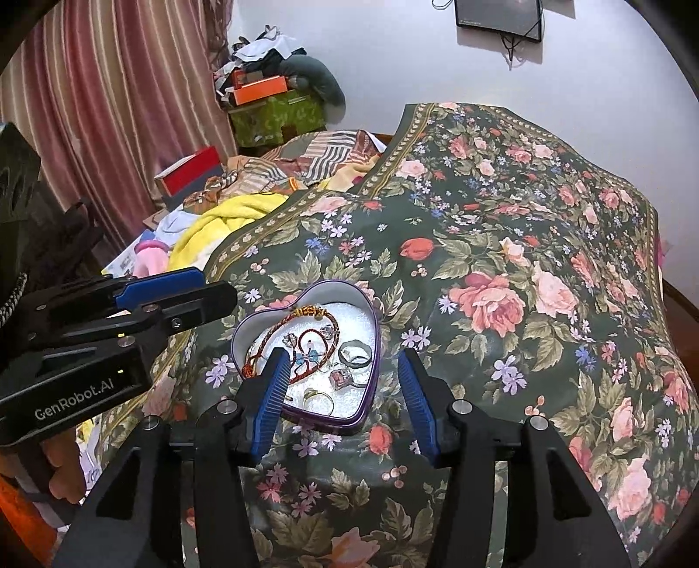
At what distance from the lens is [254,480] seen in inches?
5.02

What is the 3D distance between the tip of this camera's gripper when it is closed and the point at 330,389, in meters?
0.028

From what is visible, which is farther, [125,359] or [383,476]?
[383,476]

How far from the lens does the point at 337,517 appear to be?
115 mm

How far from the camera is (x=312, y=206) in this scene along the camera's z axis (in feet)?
1.008

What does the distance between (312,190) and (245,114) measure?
129.7cm

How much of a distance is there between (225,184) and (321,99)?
3.405 ft

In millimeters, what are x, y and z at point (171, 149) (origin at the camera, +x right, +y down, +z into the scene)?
(-995, -824, 1204)

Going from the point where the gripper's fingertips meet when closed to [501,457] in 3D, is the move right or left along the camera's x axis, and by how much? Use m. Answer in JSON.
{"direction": "right", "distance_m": 0.050}

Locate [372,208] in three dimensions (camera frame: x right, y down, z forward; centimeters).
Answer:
(3.3, -8.4, 27.0)

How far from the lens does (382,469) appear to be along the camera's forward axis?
0.439 ft

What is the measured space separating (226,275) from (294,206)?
0.133m

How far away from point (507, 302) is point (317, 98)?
1615 mm

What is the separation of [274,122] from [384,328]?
137.9cm

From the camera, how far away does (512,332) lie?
0.157 m

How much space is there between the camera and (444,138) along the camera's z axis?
17.81 inches

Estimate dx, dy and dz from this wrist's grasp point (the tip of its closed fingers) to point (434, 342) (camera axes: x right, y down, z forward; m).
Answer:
(0.062, 0.000, 0.045)

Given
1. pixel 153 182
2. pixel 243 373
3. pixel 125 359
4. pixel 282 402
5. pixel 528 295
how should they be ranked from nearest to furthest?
1. pixel 125 359
2. pixel 282 402
3. pixel 243 373
4. pixel 528 295
5. pixel 153 182

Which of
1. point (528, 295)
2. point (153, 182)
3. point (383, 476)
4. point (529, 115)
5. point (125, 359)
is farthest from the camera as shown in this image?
point (153, 182)

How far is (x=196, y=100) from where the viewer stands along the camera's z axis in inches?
44.76

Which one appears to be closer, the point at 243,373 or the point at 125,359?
the point at 125,359

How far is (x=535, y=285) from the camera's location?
0.599 feet

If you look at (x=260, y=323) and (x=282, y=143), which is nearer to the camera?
(x=260, y=323)

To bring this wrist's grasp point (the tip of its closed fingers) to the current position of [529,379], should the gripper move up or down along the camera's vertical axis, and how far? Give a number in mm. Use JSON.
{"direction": "down", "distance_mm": 23}

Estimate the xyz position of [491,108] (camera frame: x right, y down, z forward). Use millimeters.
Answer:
(377, -451, 485)

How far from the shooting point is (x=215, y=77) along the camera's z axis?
1167 mm

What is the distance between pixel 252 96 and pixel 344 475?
1.497 metres
